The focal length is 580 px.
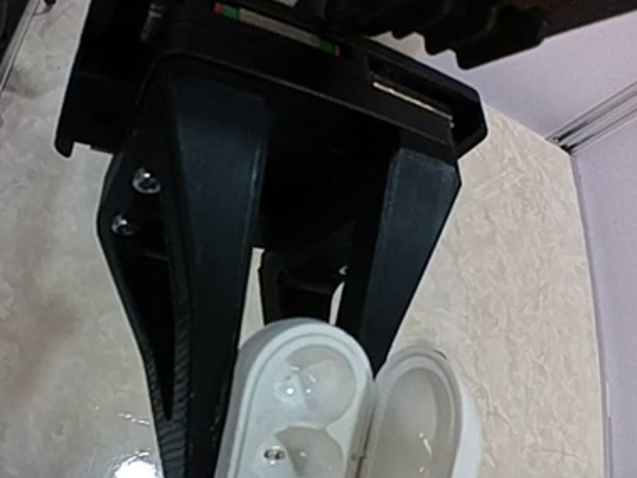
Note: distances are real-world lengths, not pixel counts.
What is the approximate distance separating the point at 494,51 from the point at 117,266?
9.4cm

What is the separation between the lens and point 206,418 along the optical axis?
9.5cm

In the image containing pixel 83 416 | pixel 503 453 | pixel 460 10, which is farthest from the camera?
pixel 503 453

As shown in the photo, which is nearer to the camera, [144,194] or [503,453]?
[144,194]

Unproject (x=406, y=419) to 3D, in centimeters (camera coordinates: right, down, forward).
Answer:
(1.5, 2.9, 9.0)

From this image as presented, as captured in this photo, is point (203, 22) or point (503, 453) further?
point (503, 453)

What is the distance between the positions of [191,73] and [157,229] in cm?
4.1

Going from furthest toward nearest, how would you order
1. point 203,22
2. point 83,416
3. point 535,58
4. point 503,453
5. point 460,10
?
point 535,58
point 503,453
point 83,416
point 203,22
point 460,10

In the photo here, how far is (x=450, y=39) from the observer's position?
0.092m

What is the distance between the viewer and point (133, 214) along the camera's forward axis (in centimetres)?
12.6

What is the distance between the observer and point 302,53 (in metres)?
0.118

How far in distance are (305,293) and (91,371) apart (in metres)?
0.268

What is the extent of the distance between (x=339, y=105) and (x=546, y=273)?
0.606m

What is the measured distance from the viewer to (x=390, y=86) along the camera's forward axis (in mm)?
135

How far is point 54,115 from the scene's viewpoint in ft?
1.359

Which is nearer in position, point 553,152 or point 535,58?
point 535,58

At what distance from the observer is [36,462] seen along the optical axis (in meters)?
0.316

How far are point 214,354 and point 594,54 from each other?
2.472 feet

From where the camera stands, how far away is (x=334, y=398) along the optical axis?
3.71 inches

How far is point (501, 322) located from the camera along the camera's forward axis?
58.2 centimetres

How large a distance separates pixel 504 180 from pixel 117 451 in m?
0.532

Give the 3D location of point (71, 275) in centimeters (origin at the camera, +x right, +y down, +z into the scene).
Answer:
(-17.2, 2.4, 37.6)

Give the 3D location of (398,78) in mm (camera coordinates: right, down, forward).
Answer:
(20, -40, 138)
